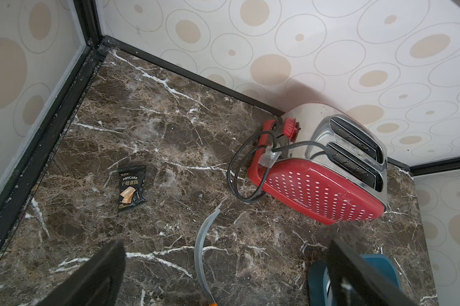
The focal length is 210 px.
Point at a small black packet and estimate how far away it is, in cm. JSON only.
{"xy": [131, 199], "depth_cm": 39.3}
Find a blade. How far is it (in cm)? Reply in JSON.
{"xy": [198, 247], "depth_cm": 42.3}
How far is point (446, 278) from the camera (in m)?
0.686
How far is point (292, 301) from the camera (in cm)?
46.8
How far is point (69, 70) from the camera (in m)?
0.485
